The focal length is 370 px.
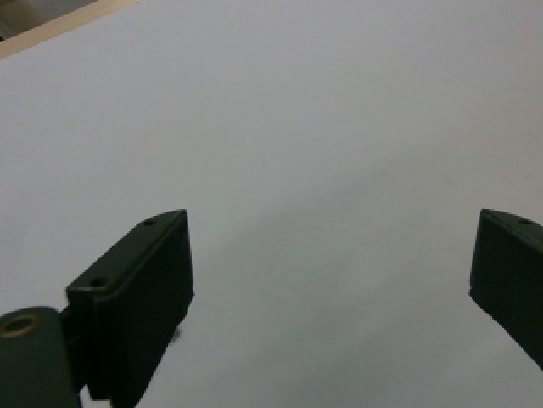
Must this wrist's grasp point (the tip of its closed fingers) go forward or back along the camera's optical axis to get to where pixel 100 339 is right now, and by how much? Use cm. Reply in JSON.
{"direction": "back", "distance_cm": 4.5}

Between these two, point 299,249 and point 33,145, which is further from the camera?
point 33,145

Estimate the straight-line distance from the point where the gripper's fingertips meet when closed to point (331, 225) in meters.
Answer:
0.08

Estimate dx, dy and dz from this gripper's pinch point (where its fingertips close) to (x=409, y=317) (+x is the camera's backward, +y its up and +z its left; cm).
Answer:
(-4.5, -4.2, -4.1)

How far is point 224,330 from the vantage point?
176mm

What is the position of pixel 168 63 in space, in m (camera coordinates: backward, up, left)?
(-0.313, 0.116, 0.084)

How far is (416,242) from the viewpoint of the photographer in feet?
0.57

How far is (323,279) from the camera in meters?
0.18

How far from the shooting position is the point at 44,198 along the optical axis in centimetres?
25.8

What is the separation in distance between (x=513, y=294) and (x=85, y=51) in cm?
39.2

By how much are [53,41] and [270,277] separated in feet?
1.16

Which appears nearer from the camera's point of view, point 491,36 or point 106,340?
point 106,340

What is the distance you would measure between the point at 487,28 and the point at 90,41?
1.134ft

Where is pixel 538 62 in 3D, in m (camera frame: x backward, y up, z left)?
(-0.217, 0.090, -0.169)

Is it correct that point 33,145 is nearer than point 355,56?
No

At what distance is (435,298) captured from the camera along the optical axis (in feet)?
0.52

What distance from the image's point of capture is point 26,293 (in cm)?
21.8

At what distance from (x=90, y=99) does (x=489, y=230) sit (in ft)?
1.02

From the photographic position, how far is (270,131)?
24.1 cm

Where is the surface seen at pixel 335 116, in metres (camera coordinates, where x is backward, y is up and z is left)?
(-0.233, 0.056, -0.041)

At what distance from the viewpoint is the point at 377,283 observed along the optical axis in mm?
169

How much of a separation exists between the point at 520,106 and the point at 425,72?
63mm

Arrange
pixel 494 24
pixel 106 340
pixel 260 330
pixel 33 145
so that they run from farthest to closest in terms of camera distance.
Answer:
pixel 33 145, pixel 494 24, pixel 260 330, pixel 106 340

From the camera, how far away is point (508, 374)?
0.14 meters

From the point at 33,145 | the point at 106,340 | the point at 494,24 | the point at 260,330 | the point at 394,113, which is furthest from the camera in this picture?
the point at 33,145

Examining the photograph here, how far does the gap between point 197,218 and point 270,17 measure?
0.20 m

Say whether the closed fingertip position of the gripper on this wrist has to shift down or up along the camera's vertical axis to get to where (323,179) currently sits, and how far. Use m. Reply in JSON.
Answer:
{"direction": "up", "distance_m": 0.022}
